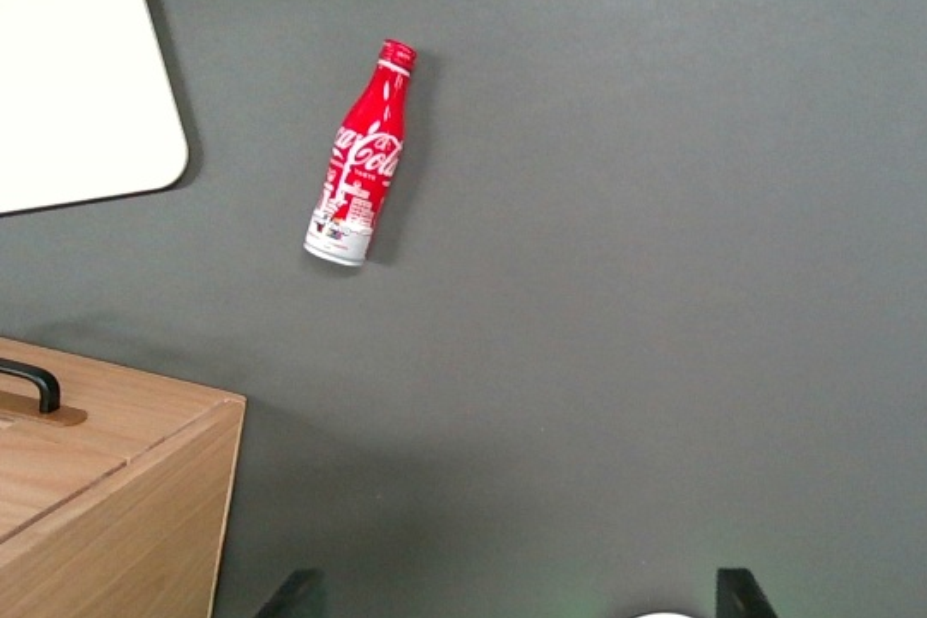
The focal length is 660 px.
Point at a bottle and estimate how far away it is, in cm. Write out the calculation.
Location: (367, 148)
Edges: (329, 260), (402, 43)
Apparent span = √((402 − 329)² + (260 − 43)²) = 229 px
Real span ≈ 18.8 cm
Distance = focal length × real span / apparent span = 660 × 18.8 / 229 = 54.2 cm
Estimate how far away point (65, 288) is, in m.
0.596
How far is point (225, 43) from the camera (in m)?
0.556
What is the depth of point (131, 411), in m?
0.531
